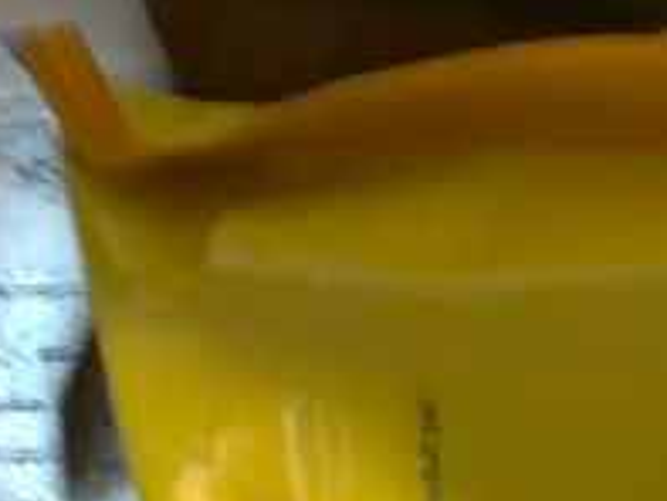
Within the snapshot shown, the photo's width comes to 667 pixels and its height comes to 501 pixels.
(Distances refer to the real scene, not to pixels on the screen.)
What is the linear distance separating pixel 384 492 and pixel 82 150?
31 millimetres

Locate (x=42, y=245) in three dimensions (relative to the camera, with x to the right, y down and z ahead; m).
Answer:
(-0.025, 0.000, 0.097)

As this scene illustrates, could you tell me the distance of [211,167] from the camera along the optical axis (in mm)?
74

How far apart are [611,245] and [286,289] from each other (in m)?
0.020

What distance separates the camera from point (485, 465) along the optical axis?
0.230 feet

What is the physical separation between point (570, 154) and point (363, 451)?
0.077 feet

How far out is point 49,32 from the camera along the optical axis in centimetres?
8.3

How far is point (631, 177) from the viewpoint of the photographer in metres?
0.068

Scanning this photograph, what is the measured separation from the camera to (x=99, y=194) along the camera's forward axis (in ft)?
0.245

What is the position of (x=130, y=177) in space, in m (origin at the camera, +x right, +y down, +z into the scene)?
(-0.013, -0.005, 0.075)

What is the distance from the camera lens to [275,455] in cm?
7.3

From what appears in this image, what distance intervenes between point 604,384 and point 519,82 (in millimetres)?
21

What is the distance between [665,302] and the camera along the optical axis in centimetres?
6.6

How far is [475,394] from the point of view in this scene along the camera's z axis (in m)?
0.069

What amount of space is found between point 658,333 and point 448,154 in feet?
0.058

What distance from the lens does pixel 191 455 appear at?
76 mm

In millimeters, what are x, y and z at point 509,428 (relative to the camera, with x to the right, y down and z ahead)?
(11, 11, 69)
